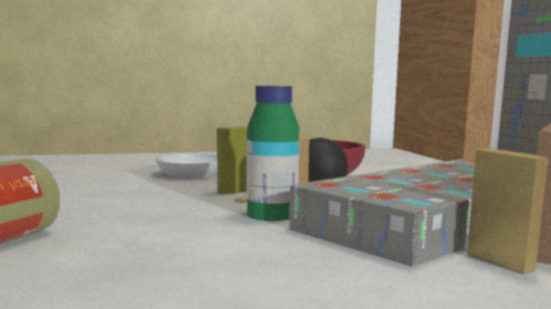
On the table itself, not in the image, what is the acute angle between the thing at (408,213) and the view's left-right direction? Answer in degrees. 41
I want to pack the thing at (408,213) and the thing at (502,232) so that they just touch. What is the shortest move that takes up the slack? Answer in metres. 0.008
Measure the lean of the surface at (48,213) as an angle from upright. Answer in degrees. 22
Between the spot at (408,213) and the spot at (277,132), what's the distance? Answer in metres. 0.139
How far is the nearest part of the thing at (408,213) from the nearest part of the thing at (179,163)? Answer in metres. 0.212
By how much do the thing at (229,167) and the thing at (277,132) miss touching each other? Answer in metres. 0.071
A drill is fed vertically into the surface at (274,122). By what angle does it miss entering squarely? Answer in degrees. 68
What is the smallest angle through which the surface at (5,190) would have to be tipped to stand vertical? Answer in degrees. 29
